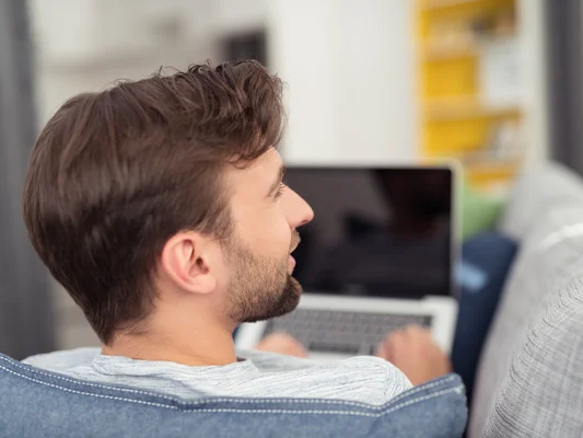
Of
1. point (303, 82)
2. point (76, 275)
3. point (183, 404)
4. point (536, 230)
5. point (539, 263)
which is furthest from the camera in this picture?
point (303, 82)

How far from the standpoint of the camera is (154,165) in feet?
2.33

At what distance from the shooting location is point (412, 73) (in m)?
4.65

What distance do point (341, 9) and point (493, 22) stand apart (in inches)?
44.5

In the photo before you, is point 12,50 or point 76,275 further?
point 12,50

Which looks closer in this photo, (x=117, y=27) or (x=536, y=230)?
(x=536, y=230)

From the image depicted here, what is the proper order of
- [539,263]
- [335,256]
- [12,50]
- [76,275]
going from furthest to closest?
1. [12,50]
2. [335,256]
3. [539,263]
4. [76,275]

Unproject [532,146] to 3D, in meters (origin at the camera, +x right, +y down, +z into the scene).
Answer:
(1.48, -0.45, 4.28)

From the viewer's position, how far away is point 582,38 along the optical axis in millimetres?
3962

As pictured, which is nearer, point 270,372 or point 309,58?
point 270,372

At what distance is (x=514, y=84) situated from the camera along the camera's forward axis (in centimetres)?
433

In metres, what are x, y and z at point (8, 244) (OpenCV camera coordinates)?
(-0.88, 0.08, 2.20)

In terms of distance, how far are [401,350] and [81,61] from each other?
204 cm

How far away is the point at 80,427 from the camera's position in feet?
1.93

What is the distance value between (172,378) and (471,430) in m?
0.54

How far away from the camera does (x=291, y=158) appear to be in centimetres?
434

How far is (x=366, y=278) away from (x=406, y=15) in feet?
12.4

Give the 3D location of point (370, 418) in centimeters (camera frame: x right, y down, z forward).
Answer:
(6, 16, 55)

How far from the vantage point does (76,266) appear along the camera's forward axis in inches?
30.5

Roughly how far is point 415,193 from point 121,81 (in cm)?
96

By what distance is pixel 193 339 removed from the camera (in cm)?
78

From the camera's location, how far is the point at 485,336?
1576 millimetres

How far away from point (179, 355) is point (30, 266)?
1.65 m
